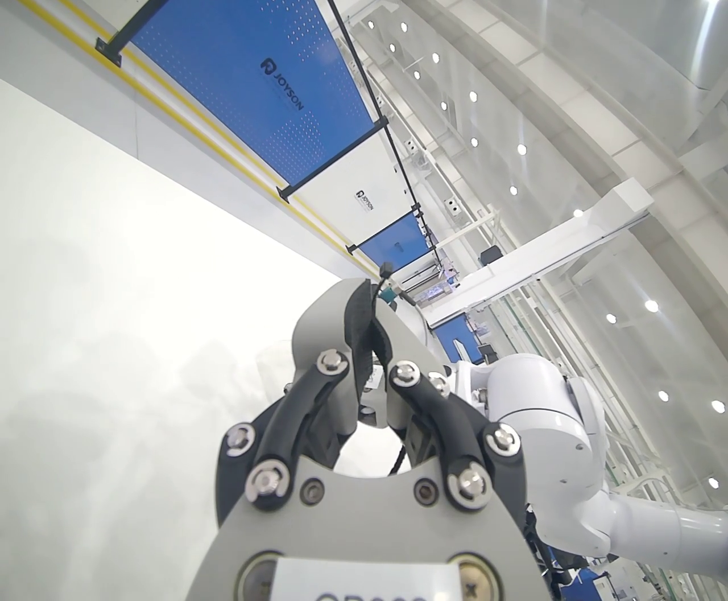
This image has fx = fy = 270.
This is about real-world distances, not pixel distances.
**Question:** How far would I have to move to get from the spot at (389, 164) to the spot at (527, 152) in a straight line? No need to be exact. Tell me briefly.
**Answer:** My estimate is 3.3 m.

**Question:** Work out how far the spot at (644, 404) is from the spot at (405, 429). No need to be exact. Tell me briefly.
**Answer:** They're about 6.6 m apart.

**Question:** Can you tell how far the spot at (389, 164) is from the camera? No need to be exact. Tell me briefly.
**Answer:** Around 2.8 m.

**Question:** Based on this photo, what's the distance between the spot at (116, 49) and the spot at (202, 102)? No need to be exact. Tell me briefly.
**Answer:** I'd say 0.5 m.

